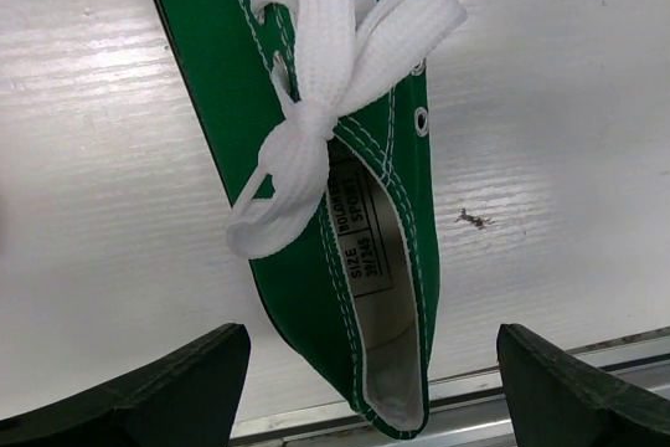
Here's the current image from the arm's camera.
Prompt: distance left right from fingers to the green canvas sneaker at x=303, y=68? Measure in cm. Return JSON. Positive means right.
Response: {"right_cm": -1.1}

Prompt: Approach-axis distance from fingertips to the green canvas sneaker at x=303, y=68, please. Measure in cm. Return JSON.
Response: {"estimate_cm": 0.8}

